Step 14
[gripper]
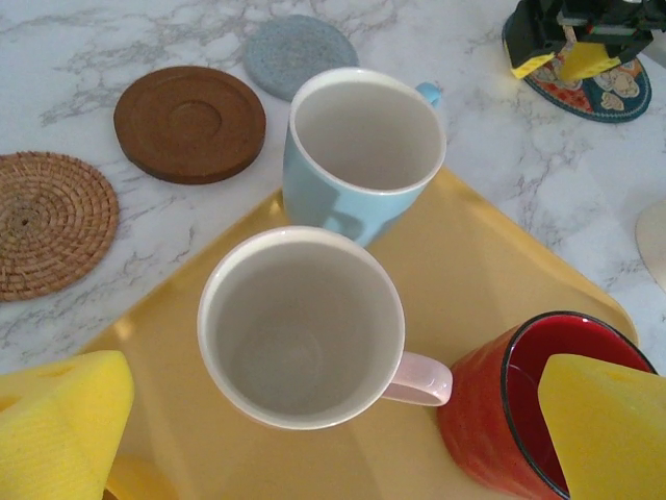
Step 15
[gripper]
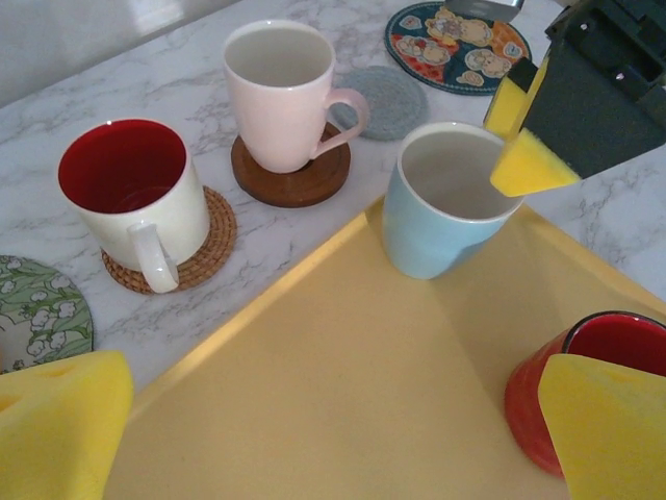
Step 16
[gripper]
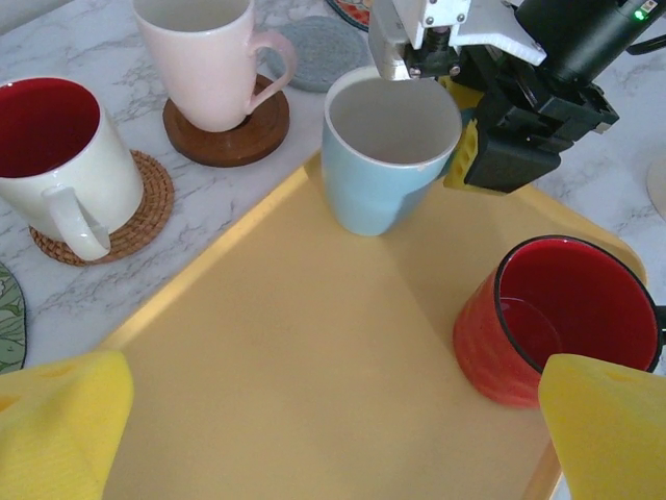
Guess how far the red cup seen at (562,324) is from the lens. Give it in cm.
28.0
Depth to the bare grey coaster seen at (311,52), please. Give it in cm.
40.9
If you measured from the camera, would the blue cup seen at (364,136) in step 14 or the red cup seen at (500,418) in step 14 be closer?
red cup
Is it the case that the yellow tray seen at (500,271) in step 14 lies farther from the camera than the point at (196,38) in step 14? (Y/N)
N.
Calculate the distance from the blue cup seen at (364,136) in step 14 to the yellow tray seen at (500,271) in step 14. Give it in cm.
14.8
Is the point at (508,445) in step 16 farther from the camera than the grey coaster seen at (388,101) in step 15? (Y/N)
N.
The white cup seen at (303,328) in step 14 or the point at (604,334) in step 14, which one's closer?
point at (604,334) in step 14
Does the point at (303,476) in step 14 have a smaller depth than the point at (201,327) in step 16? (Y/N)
Y.
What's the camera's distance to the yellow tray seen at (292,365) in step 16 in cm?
27.2
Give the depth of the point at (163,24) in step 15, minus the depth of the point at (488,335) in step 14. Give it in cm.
18.7
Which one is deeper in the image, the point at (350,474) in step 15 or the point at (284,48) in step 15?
point at (284,48) in step 15
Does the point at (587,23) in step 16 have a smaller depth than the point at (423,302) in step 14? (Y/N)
Y.
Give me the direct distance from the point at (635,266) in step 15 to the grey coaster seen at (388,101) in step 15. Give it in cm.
27.8
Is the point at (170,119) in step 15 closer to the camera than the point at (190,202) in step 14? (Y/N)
N.
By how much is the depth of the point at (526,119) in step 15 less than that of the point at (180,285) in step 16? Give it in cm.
10.9
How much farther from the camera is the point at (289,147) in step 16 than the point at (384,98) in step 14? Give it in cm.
12.6
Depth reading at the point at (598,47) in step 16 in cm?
19.5
